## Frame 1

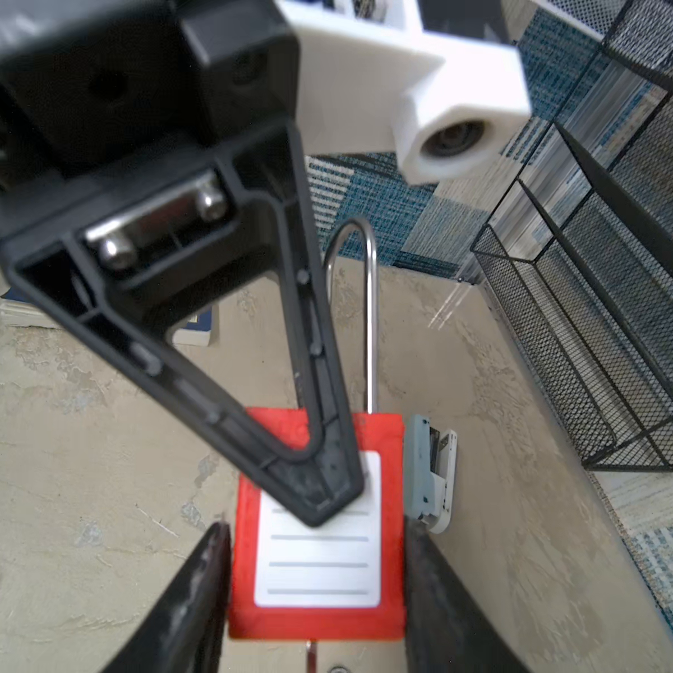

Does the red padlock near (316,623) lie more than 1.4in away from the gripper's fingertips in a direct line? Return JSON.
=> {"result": false}
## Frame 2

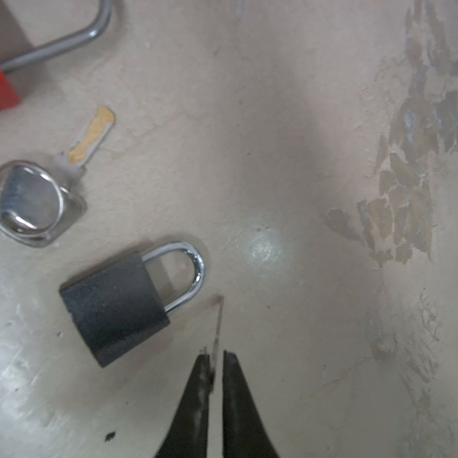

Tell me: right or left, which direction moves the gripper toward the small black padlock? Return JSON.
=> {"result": "left"}
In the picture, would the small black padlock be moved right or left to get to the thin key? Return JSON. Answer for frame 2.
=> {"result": "right"}
